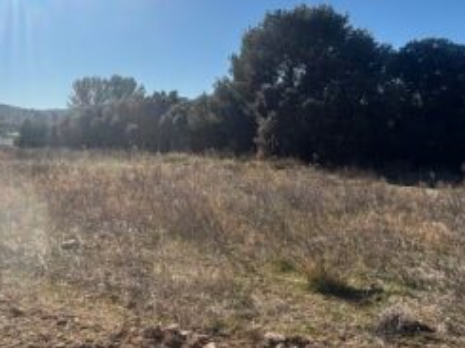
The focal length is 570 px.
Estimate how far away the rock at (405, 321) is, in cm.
299.0
